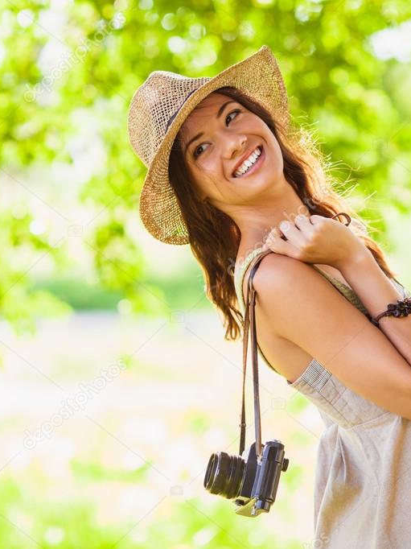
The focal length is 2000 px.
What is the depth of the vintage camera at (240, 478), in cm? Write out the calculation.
Edge pixels: (205, 470), (286, 470)
Real size ≈ 10.8 cm
Apparent size = 286 - 205 = 81 px
Distance = focal length · real size / apparent size = 2000 · 10.8 / 81 = 266.7 cm
